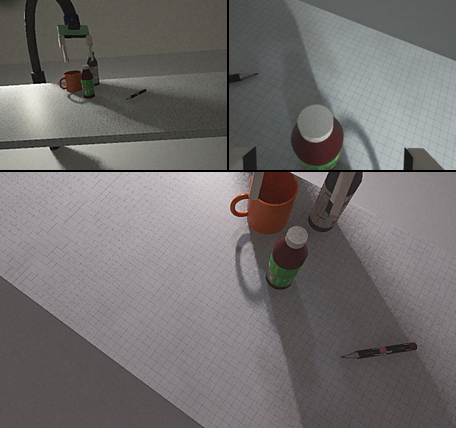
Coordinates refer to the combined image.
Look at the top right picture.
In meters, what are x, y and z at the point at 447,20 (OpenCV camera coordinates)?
(0.861, -0.529, 1.530)

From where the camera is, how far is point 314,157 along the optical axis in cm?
17.9

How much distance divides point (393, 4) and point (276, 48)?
4.753ft

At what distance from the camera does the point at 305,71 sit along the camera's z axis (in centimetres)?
36.4

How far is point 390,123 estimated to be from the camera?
32.1 centimetres

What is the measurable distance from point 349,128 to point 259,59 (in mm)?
215

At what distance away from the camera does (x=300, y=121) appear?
160 mm

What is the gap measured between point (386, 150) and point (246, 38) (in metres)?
0.34

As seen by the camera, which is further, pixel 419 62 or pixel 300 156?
pixel 419 62

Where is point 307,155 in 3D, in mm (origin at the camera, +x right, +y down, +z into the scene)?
(-33, 67, 180)

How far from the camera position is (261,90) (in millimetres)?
336

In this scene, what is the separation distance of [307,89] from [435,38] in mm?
1356

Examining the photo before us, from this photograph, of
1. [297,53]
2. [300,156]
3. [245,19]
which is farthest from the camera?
[245,19]

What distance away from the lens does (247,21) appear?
0.42 m

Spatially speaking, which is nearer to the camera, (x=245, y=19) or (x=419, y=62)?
(x=419, y=62)

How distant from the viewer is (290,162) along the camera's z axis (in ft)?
0.91

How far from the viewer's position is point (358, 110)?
1.080ft
